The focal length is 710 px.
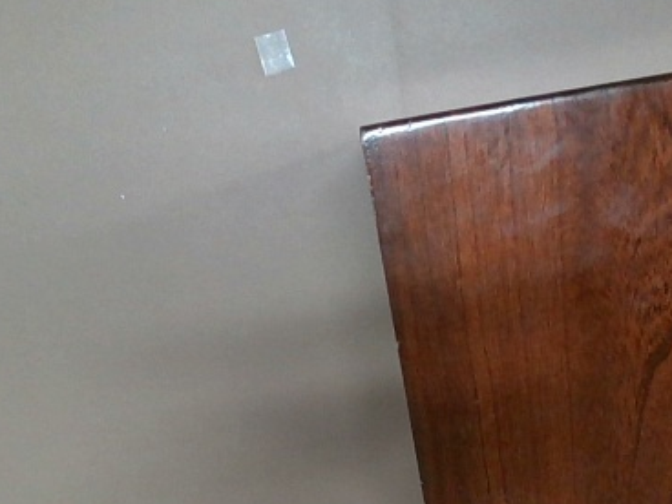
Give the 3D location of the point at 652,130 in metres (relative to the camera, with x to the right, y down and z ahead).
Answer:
(0.158, -0.060, 0.348)

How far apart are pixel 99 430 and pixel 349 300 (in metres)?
0.243

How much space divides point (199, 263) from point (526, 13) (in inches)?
12.69

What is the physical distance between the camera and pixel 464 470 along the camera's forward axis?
1.232ft

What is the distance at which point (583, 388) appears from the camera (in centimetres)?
36.7

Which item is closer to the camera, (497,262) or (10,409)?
(497,262)

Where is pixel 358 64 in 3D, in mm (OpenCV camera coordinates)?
(18, -144, 556)

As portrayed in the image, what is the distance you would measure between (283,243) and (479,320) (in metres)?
0.245

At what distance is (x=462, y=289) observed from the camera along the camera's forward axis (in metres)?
0.363

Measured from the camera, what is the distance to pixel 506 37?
1.796 feet

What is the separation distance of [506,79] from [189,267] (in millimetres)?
293

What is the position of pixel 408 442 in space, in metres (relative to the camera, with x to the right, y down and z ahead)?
(0.062, 0.162, 0.591)

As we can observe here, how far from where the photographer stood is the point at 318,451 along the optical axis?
1.961 feet

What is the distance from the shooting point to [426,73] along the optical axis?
1.817 ft

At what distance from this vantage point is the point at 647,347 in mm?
363

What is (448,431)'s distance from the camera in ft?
1.224

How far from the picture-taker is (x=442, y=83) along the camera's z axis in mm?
554

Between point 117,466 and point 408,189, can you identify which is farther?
point 117,466

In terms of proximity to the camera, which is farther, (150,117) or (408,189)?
(150,117)

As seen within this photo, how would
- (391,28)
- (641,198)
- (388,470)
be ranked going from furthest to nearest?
(388,470) > (391,28) > (641,198)

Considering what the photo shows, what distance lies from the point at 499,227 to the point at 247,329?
28.8 cm

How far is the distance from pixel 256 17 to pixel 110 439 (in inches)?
14.50

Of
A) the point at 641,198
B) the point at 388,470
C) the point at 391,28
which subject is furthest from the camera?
the point at 388,470
